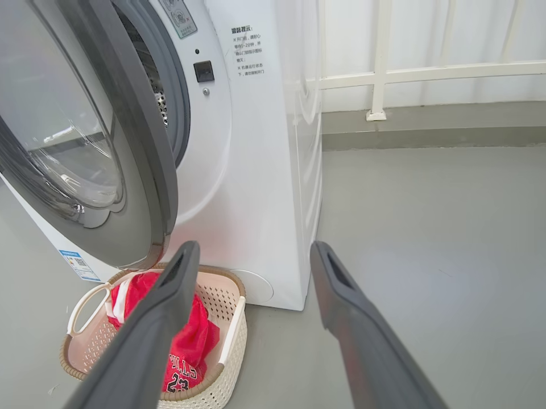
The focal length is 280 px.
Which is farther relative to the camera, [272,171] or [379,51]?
[379,51]

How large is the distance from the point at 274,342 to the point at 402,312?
273 mm

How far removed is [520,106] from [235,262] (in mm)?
1375

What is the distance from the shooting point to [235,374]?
459 mm

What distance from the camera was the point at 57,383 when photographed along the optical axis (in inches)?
20.08

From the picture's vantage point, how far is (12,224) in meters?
1.09

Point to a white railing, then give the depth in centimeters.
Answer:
[377,68], 121.7 centimeters

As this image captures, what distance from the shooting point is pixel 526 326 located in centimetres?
53.5

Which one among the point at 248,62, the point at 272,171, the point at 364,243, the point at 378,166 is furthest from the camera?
the point at 378,166

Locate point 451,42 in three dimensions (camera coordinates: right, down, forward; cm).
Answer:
(67.6, -61.8, 115.4)

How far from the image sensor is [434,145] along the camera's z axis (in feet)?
3.80

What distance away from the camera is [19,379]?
1.707 ft

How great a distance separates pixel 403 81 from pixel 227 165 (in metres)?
1.12

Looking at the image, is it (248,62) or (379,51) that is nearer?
(248,62)

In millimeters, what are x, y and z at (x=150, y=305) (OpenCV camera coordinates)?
(-34, 28, 72)

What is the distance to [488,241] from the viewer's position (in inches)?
28.58

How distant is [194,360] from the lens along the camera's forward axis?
0.41m

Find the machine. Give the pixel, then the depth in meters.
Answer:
(252, 171), 0.399 meters

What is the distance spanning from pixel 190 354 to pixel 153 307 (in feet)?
1.34
